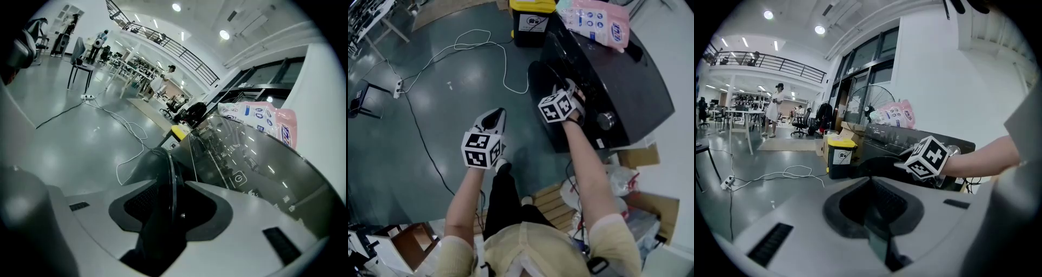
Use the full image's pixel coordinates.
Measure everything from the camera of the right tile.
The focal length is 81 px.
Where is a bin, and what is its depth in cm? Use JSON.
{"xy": [839, 157], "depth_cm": 101.4}
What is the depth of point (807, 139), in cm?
252.5
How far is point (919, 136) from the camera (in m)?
0.32
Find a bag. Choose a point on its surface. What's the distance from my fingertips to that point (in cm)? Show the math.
Where the fingertips would meet: pixel (875, 175), depth ≈ 11.0 cm
Bag: pixel (894, 115), depth ≈ 46.2 cm
Ahead = object depth - fingertip depth = 46.2 - 11.0 = 35.2 cm
Right of the fingertips ≈ 14.3 cm
Down from the fingertips ≈ -18.9 cm
Straight-line distance = √(ahead² + right² + down²) = √(35.2² + 14.3² + (-18.9)²) = 42.4 cm
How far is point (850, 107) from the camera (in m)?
2.53
